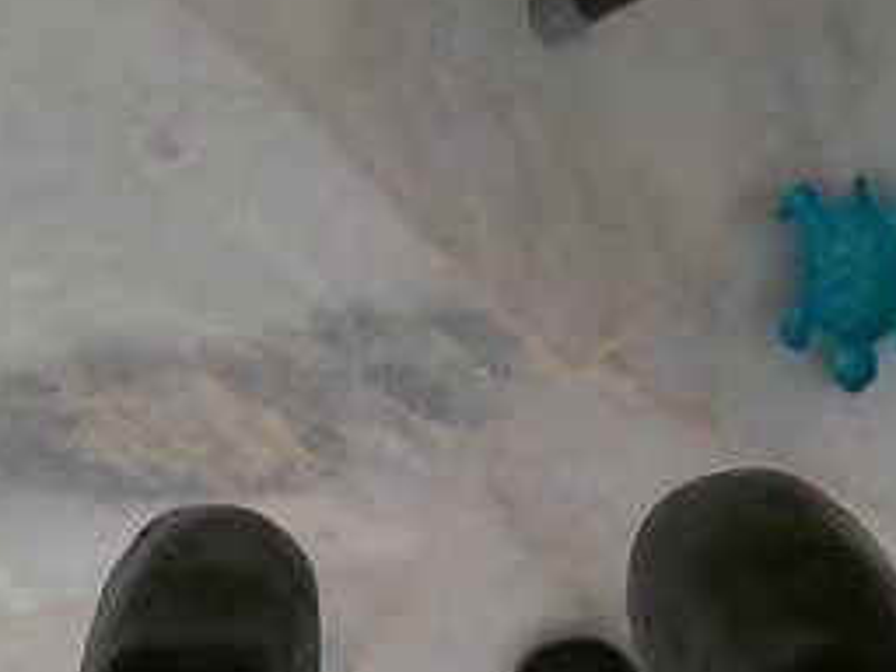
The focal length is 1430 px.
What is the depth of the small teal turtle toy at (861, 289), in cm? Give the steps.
Physical size: about 8.9 cm
Edge pixels: (861, 180), (861, 390)
Size in pixels = 390 - 180 = 210 px
Depth = focal length * physical size / size in pixels = 1430 * 8.9 / 210 = 60.6 cm
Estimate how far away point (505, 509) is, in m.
0.621
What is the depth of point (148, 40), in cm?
63.3
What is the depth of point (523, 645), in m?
0.620
